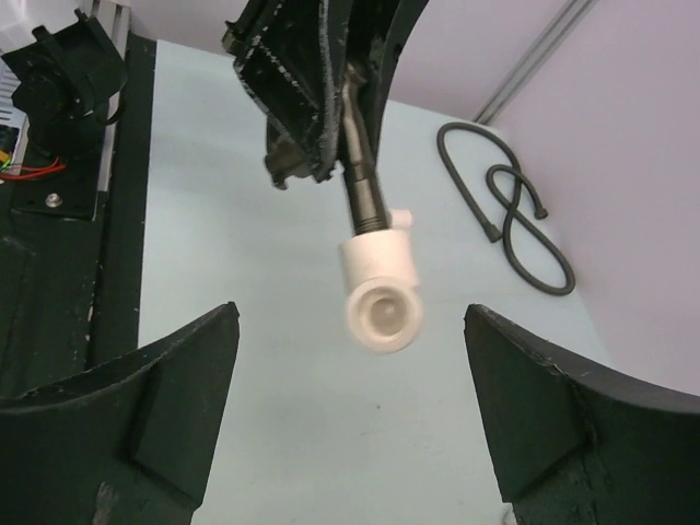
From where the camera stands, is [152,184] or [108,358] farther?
[152,184]

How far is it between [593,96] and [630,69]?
2.66 inches

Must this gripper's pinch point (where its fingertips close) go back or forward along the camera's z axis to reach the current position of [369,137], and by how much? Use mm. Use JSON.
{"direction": "forward", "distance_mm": 91}

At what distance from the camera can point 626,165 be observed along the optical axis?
69.2 centimetres

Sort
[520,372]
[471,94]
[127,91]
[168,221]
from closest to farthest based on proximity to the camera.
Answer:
[520,372]
[168,221]
[127,91]
[471,94]

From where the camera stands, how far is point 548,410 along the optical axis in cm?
8.5

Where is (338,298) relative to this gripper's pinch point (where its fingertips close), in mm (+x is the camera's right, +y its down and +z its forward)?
(-19, 24, 383)

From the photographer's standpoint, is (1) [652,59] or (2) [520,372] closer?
(2) [520,372]

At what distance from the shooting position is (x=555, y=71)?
0.826 metres

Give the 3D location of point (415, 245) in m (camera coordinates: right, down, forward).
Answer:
(0.090, -0.029, 0.640)

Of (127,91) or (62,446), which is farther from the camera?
(127,91)

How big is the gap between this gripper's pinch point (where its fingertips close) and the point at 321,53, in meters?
0.137

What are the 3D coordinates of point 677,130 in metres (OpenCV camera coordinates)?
(0.477, -0.199, 0.625)

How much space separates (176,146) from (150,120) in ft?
0.169

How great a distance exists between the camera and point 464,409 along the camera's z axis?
0.522 meters

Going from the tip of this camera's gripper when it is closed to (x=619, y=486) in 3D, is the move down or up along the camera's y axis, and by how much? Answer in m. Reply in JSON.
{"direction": "down", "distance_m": 0.017}

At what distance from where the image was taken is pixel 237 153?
590mm

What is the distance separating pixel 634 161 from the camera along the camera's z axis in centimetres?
68.0

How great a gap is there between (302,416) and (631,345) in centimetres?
54.1

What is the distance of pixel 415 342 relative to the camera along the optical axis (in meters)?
0.545

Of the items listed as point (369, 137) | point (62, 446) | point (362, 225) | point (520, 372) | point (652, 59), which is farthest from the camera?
point (652, 59)

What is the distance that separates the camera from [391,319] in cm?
20.0

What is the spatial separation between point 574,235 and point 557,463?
2.566ft

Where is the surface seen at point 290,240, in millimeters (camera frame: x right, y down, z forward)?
(-83, -32, 549)

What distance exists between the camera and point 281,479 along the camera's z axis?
1.303 feet

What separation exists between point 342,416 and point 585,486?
405mm

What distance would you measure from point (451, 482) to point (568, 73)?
0.747m
